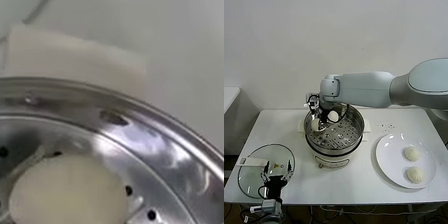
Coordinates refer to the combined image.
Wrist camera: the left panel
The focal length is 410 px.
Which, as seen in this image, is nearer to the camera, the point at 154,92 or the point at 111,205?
the point at 111,205

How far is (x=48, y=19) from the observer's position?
445 millimetres

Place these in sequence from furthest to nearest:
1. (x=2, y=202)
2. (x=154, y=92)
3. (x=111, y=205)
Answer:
(x=154, y=92)
(x=2, y=202)
(x=111, y=205)

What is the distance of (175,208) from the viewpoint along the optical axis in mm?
280

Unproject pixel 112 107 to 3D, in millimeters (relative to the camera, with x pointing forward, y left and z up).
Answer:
(206, 0, 2)

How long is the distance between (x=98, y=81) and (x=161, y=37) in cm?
27.8

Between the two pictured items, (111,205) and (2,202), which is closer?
(111,205)

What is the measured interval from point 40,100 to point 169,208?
128 mm

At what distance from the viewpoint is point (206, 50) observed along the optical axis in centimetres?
51.0

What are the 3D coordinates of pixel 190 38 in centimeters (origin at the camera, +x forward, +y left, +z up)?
(50.6, -8.9, 8.5)

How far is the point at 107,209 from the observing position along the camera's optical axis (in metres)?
0.221

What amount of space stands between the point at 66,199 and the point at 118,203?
0.029 meters

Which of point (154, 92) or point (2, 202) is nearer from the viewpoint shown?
point (2, 202)

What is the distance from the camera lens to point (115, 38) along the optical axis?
1.543 feet

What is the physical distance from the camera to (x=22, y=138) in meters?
0.254

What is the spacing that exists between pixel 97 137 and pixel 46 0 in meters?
0.245

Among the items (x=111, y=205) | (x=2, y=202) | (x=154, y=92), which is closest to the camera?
(x=111, y=205)

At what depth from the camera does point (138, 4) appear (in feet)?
1.610

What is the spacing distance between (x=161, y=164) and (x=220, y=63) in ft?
0.956

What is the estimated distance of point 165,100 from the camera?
477 millimetres

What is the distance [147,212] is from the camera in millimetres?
280

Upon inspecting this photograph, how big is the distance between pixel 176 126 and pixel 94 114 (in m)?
0.042

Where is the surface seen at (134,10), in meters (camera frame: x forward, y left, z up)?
(0.486, -0.023, 0.115)
